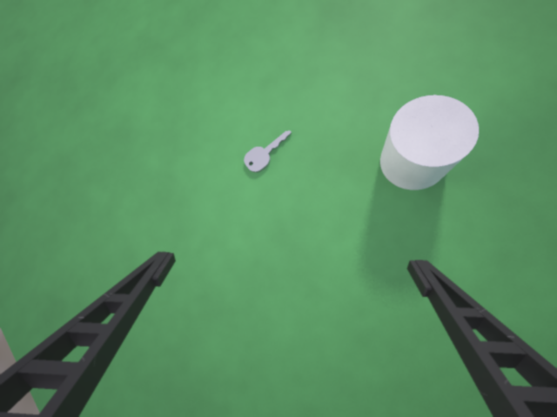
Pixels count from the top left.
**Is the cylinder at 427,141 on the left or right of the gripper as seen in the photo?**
That's right.

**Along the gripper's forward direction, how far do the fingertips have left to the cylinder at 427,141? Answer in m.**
Roughly 0.069 meters.

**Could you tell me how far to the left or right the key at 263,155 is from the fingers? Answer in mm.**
About 24 millimeters to the left.

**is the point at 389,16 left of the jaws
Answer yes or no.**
No

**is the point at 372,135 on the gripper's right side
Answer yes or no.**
Yes

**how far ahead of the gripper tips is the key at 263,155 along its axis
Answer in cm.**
Approx. 12.6 centimeters.

